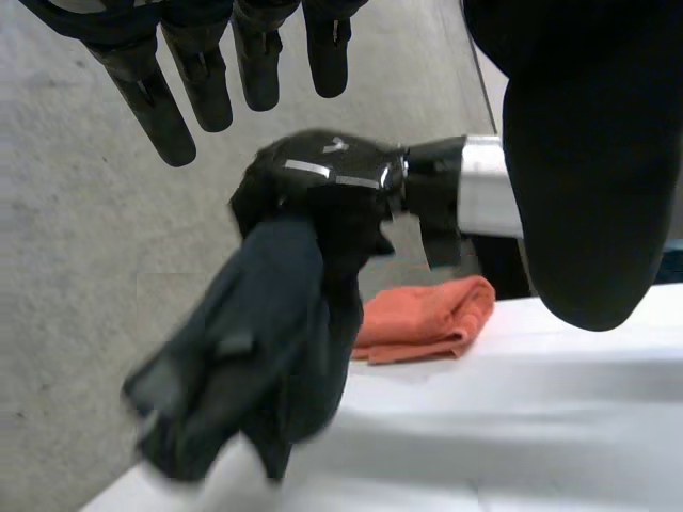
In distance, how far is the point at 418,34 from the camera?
5.990 feet

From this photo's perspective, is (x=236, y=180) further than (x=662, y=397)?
Yes

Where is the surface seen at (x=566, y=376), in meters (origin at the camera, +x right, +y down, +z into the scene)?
(0.251, 0.131, 0.467)

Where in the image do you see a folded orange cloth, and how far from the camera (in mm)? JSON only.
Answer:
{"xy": [426, 314], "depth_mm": 603}

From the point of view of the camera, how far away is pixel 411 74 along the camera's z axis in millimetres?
1690

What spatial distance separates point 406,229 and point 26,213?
1090 millimetres

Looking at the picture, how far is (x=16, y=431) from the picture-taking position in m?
0.517

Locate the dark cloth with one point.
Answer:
(247, 353)

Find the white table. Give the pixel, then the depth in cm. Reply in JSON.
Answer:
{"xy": [511, 428], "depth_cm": 41.9}

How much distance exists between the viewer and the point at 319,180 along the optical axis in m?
0.287

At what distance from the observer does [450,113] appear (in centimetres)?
200.1

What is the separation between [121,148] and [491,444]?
0.681 meters

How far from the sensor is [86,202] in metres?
0.626

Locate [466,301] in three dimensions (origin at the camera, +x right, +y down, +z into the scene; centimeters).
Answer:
(19.0, 6.4, 64.1)

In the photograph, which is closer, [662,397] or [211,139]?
[662,397]

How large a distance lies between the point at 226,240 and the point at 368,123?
73.0 cm

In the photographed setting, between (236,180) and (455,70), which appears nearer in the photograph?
(236,180)

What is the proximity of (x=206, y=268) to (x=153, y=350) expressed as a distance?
0.176 metres

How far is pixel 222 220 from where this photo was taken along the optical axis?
32.38 inches

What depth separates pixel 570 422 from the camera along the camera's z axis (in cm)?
39.8
